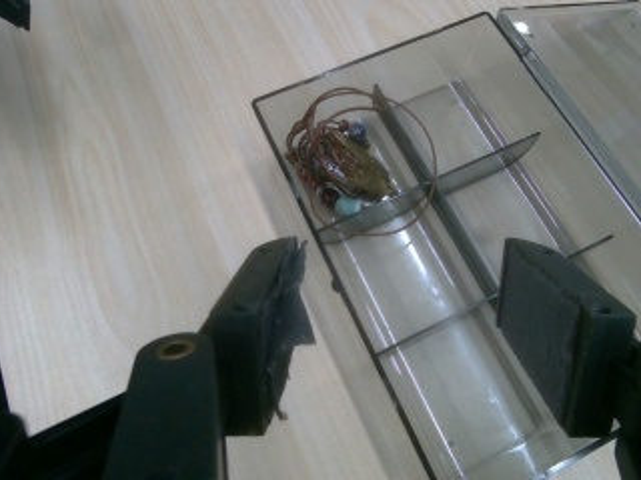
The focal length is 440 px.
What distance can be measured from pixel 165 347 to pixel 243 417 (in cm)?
1.8

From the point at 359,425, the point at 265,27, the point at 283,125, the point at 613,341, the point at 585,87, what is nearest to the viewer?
the point at 613,341

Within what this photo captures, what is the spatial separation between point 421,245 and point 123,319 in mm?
147

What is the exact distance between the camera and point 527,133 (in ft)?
0.719

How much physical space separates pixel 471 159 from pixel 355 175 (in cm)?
7.3

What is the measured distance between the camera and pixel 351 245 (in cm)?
21.6

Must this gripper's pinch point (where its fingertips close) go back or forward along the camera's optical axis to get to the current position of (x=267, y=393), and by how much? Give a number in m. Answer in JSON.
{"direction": "back", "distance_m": 0.035}

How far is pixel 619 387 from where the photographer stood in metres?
0.065

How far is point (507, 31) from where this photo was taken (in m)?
0.201

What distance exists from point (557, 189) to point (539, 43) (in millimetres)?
77

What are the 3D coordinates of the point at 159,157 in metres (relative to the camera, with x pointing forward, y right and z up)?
(0.242, -0.086, 0.045)

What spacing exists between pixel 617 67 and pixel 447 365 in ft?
0.656

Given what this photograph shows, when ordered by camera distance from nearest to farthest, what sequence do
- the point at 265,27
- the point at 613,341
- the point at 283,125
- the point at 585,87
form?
the point at 613,341 → the point at 283,125 → the point at 585,87 → the point at 265,27

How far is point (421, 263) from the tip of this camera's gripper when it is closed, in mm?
103

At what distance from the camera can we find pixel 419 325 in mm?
201

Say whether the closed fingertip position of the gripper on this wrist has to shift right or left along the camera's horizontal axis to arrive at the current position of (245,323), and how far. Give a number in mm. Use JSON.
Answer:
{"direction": "left", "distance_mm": 31}

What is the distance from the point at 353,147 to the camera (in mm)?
216

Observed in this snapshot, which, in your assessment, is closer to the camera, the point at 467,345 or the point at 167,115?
the point at 467,345

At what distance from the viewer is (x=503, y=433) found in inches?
7.19

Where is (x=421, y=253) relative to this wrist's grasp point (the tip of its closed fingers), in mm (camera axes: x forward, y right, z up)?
(100, 31, 0)

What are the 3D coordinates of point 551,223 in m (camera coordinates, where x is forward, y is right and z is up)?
(0.210, 0.117, 0.009)

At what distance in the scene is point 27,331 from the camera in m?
0.216

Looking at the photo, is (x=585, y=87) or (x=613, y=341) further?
(x=585, y=87)

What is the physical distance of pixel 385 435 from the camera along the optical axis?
0.616ft

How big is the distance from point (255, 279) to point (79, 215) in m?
0.188

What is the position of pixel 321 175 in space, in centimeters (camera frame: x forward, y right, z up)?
(20.8, 0.1, 3.1)

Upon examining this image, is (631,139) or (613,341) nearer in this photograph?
(613,341)
